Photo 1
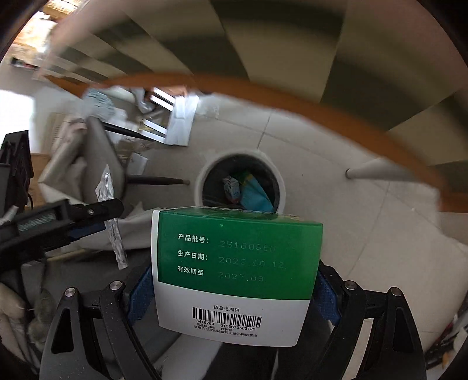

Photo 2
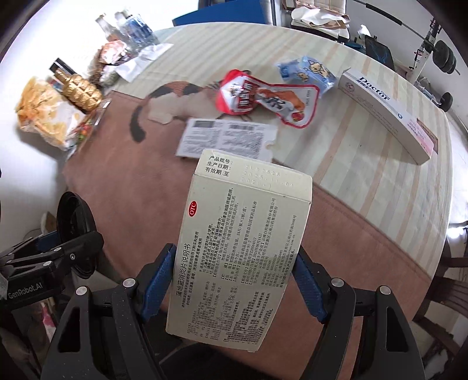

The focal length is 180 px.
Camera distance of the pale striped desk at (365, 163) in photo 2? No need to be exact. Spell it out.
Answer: nine inches
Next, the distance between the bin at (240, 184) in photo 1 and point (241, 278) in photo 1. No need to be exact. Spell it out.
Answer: twenty-one inches
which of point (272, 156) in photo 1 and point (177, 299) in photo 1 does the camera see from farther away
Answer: point (272, 156) in photo 1
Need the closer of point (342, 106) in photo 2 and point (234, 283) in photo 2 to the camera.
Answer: point (234, 283) in photo 2
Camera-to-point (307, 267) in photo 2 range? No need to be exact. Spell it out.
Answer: three inches
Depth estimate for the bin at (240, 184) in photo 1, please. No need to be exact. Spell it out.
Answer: twenty-four inches
